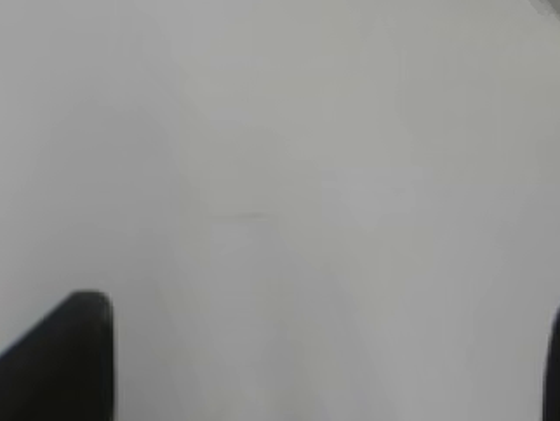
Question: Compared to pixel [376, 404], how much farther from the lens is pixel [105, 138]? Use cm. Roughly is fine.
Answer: 8 centimeters

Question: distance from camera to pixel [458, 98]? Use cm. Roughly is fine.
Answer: 43 centimeters

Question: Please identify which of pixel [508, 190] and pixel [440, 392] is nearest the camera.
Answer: Pixel [440, 392]

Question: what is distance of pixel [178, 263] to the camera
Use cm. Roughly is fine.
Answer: 37 centimeters

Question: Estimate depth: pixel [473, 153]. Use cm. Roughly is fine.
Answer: 40 centimeters

